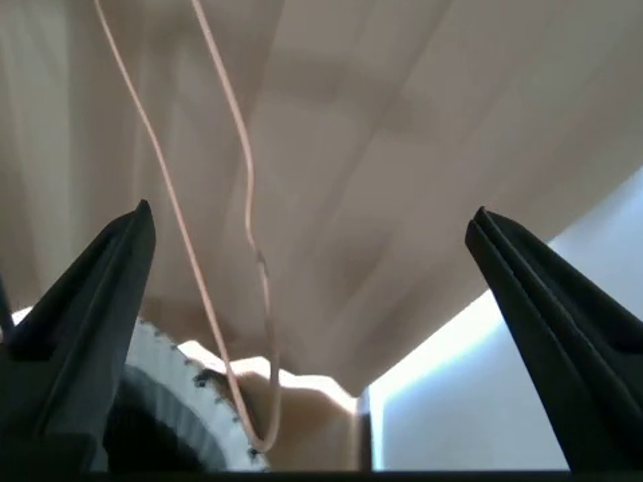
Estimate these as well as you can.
[request] I'm trying to figure out how much farther back the spot at (442, 295) is than the spot at (56, 43). Any idea? Tell me briefly.
[reply] The spot at (442, 295) sits 34.4 centimetres further back.
[request] I'm trying to figure out how much farther back the spot at (403, 155) is than the spot at (541, 32). Any idea? Tell me briefly.
[reply] The spot at (403, 155) sits 14.8 centimetres further back.
[request] I'm trying to figure out how much farther back the spot at (209, 399) is than the spot at (492, 38). Any idea? Tell me briefly.
[reply] The spot at (209, 399) sits 8.7 centimetres further back.
[request] the spot at (200, 410) further than 49 centimetres from cam
Yes or no?
[reply] Yes.
[request] how far is it the spot at (56, 43) to the spot at (403, 155)
Tell me briefly.
[reply] About 49.9 centimetres.
